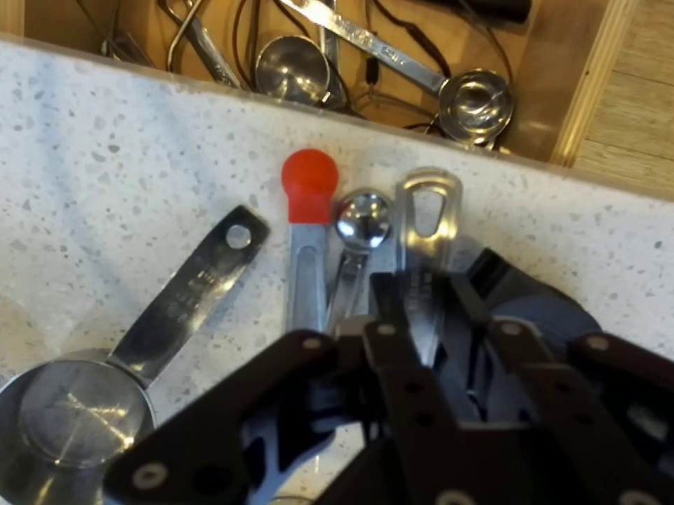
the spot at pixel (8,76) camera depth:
0.17 m.
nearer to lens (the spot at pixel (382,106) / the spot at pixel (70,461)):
The spot at pixel (70,461).
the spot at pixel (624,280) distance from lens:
0.19 m.
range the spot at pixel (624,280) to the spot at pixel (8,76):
0.23 m.
